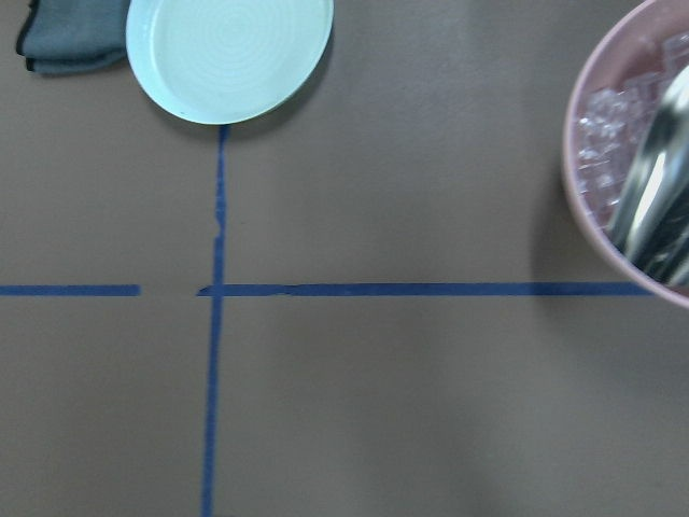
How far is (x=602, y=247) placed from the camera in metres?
0.29

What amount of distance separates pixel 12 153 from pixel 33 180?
3.7 centimetres

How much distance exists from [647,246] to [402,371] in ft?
0.63

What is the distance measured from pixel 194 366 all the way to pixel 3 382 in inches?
7.40

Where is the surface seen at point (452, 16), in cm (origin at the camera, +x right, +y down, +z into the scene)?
(8.7, -19.6, 40.7)

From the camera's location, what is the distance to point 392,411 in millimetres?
391

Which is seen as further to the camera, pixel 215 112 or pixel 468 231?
pixel 215 112

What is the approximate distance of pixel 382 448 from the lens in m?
0.39

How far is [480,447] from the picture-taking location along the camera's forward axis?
37.7 centimetres

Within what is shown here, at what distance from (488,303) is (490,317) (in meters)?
0.01

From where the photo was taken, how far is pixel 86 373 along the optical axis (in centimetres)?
43.9

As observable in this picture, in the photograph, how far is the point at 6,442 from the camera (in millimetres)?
447

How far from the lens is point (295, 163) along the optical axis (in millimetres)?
421

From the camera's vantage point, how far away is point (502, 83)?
396 mm

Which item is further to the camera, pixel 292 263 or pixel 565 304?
pixel 292 263

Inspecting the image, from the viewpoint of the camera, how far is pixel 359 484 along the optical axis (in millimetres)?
390

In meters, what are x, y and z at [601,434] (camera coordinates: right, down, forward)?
(0.187, 0.130, 0.364)

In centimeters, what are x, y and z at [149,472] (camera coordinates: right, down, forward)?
(-16.6, 18.2, 42.1)

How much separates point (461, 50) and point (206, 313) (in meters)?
0.30

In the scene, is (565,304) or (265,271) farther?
(265,271)

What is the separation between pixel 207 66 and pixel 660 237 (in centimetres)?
37.7
